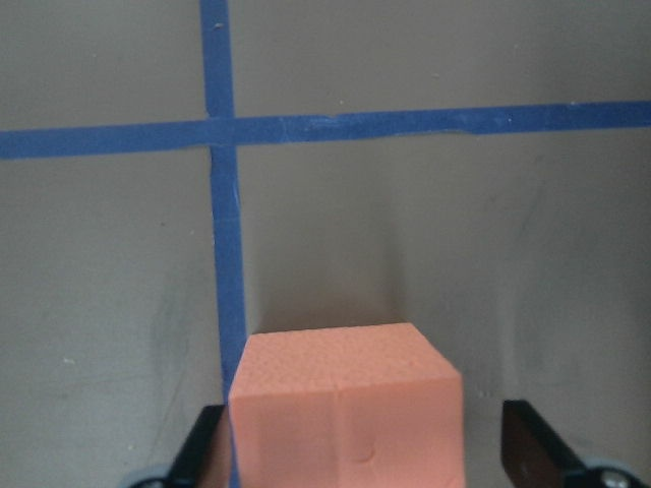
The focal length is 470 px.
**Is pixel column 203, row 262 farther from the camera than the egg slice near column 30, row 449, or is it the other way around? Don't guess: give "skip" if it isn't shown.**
skip

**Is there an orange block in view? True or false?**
True.

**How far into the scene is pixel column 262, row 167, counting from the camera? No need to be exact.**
17 cm.

